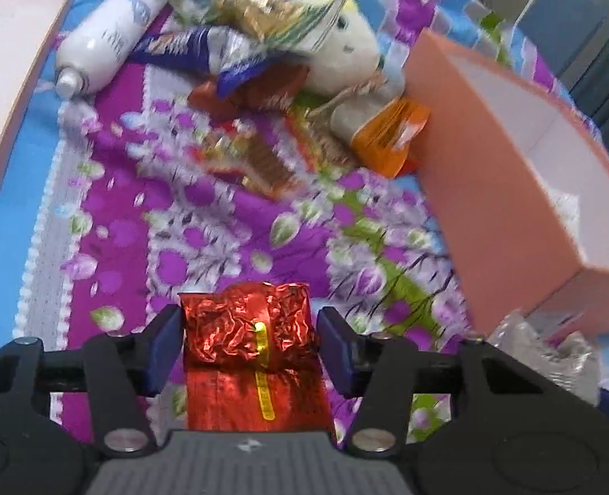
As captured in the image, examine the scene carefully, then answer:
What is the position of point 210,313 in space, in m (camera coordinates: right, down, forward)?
(-0.033, 0.024, 0.145)

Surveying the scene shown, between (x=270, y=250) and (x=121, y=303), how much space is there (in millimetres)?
109

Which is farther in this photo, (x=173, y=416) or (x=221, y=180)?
(x=221, y=180)

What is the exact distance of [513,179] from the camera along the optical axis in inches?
12.24

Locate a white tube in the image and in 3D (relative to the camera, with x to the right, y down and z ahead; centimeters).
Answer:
[112, 34], at (-16.6, -18.8, 30.7)

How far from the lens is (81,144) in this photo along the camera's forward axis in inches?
11.02

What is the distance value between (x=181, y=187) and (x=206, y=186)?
0.020m

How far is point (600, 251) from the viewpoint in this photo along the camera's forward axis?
0.488 m

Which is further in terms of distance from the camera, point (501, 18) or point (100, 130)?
point (501, 18)

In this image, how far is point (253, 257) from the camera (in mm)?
291

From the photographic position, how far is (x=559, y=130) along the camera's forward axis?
56.8 centimetres

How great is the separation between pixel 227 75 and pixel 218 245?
0.154 m

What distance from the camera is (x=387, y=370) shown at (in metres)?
0.090

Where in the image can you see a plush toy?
[337, 34]

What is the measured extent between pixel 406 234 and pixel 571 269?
16.0 centimetres

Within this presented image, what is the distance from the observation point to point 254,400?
13.4cm

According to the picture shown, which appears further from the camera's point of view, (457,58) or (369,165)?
(457,58)

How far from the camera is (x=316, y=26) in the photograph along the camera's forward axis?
34.3 centimetres

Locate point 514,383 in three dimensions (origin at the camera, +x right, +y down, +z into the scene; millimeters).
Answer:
(49, 31, 84)

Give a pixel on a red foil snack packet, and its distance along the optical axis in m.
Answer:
(252, 343), 0.142 m
